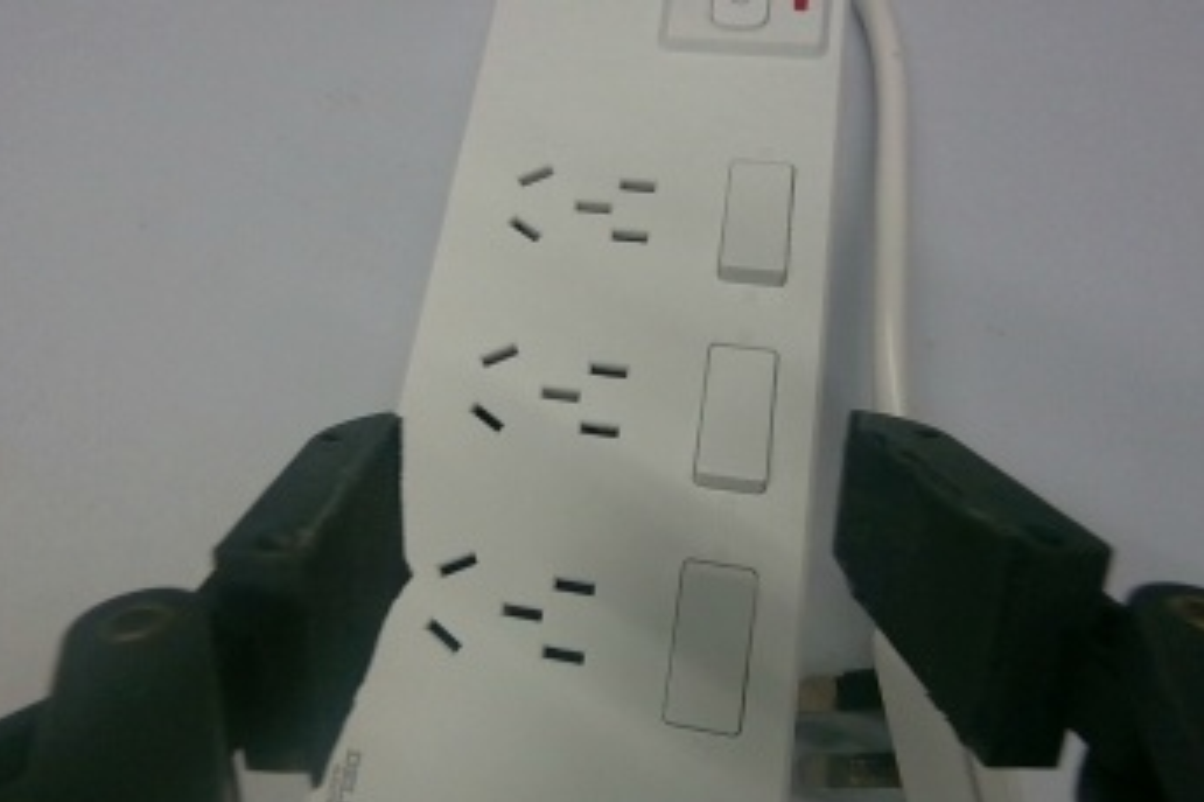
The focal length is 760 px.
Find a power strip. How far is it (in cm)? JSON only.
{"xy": [575, 705], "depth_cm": 13.8}
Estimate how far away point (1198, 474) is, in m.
0.159
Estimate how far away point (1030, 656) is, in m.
0.069
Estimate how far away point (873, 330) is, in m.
0.159
